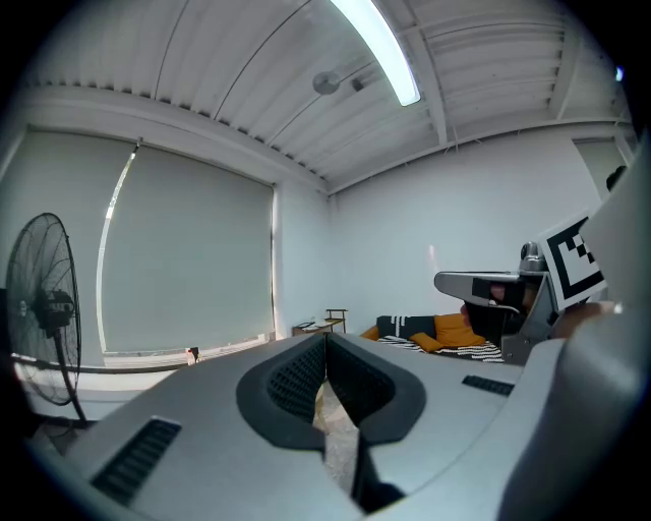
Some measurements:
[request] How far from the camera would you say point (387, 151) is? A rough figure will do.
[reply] 2.2 m
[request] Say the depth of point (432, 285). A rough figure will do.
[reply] 1.8 m
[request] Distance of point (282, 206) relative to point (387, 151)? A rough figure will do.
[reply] 1.9 m
